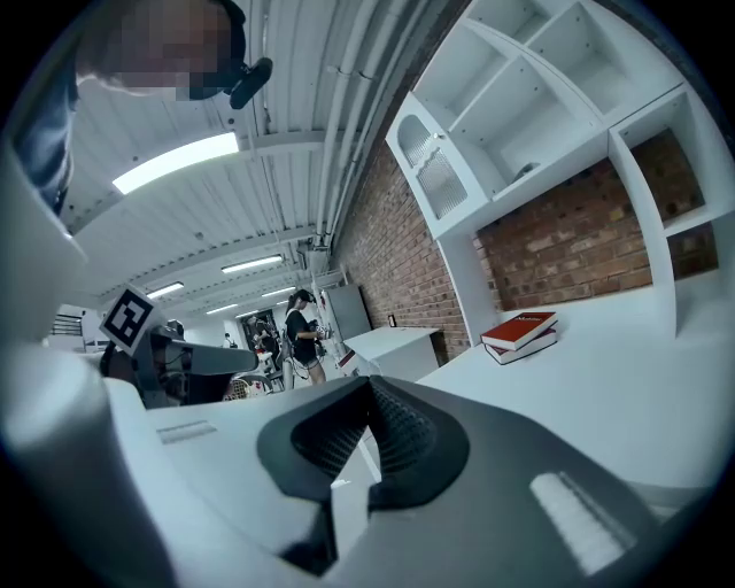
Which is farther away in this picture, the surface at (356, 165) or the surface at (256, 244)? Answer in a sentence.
As for the surface at (356, 165) and the surface at (256, 244), the farther away is the surface at (256, 244).
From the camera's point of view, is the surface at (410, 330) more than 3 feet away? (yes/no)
Yes
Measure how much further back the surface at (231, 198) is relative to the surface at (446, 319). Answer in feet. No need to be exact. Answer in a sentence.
Behind the surface at (446, 319), at a greater camera distance, sits the surface at (231, 198), by 2 feet.
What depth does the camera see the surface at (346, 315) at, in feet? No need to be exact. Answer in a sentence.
From where the picture was taken, the surface at (346, 315) is about 8 feet away.
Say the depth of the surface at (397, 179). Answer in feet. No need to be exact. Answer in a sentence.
The range from the camera to the surface at (397, 179) is 4 feet.
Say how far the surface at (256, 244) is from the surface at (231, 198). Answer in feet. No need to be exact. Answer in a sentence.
Measured point to point, the surface at (256, 244) and the surface at (231, 198) are 4 feet apart.
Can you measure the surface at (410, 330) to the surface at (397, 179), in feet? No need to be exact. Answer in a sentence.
As the crow flies, the surface at (410, 330) to the surface at (397, 179) is 4 feet.
